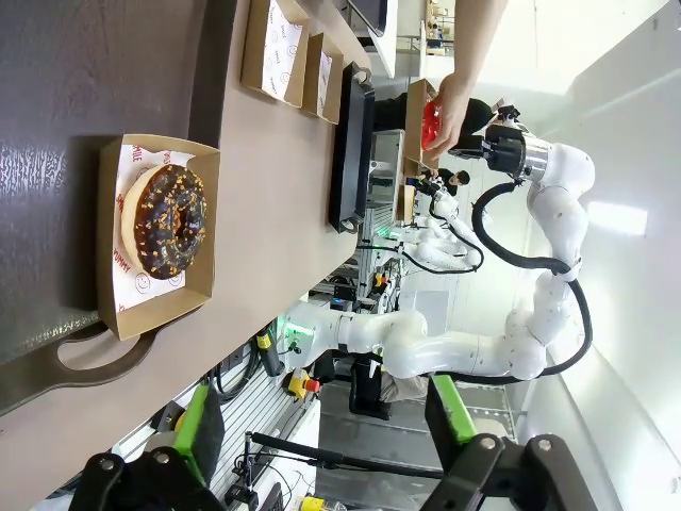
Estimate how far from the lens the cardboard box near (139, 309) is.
The distance from the camera to the cardboard box near (139, 309) is 290 mm.
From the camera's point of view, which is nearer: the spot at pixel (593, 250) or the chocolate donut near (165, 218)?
The spot at pixel (593, 250) and the chocolate donut near (165, 218) differ in depth, and the closer of them is the chocolate donut near (165, 218).
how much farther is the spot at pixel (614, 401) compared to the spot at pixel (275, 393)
The distance from the camera to the spot at pixel (614, 401) exceeds that to the spot at pixel (275, 393) by 994 mm.
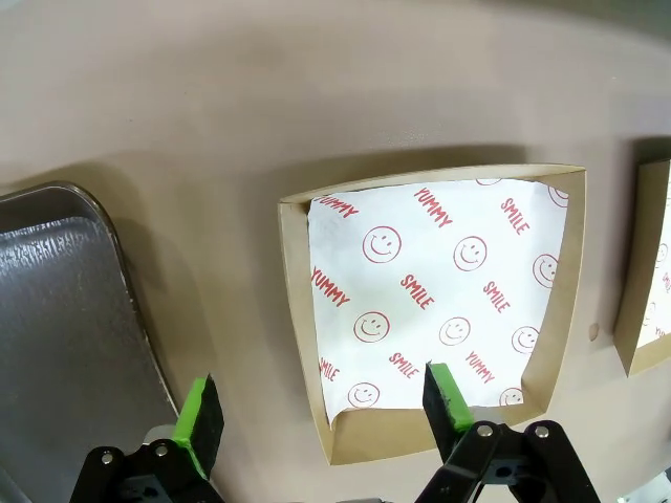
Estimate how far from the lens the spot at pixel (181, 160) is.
The distance from the camera to the spot at pixel (181, 160) is 155 mm.
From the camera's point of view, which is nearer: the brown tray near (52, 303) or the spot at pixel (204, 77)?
The brown tray near (52, 303) and the spot at pixel (204, 77) differ in depth, and the closer of them is the spot at pixel (204, 77).
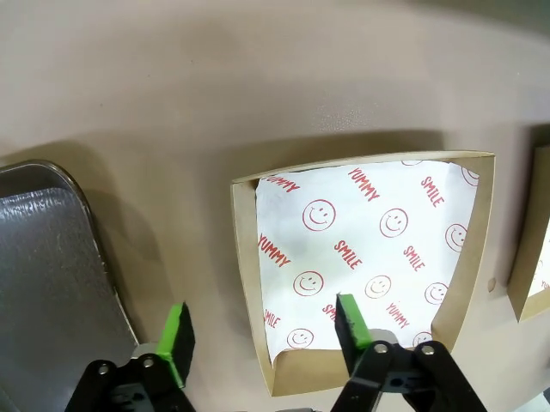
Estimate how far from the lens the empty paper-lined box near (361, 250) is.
The distance from the camera to the empty paper-lined box near (361, 250) is 172 mm.
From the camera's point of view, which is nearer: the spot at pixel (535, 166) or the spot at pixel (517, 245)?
The spot at pixel (535, 166) and the spot at pixel (517, 245) differ in depth, and the closer of them is the spot at pixel (535, 166).
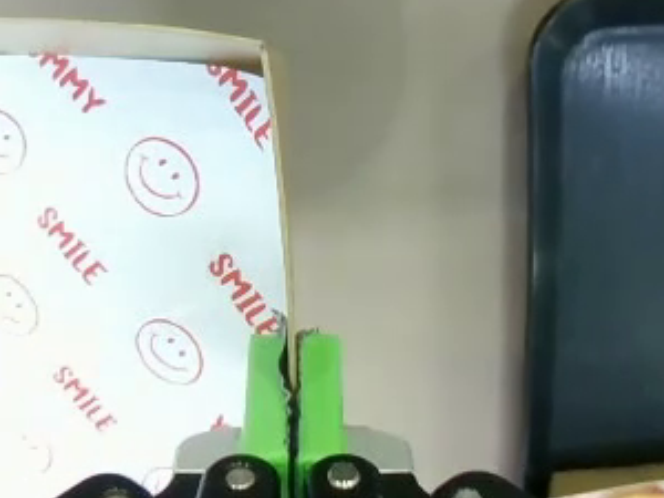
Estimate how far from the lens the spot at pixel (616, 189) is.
The distance from the camera to the spot at pixel (616, 189) is 339 mm.
